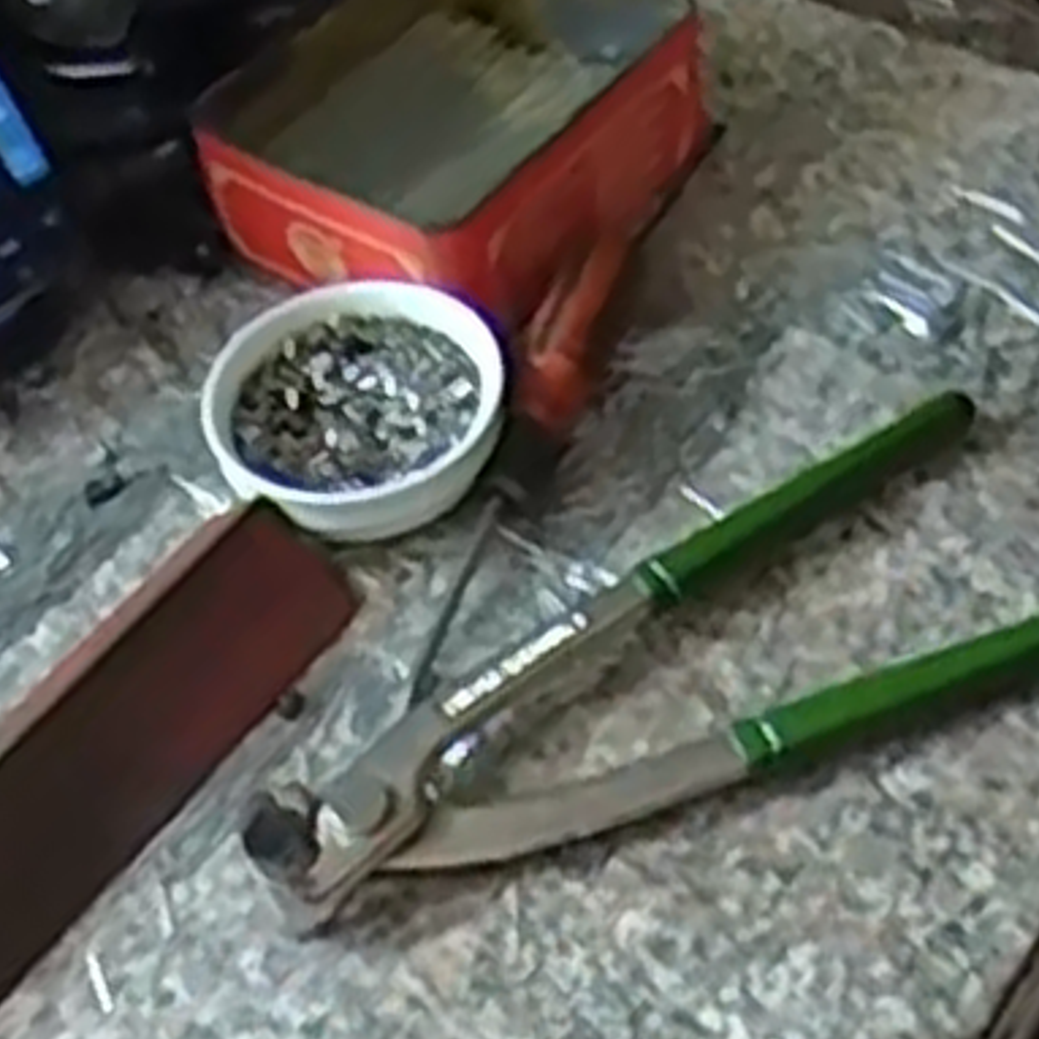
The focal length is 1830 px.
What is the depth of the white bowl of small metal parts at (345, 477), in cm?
45.4
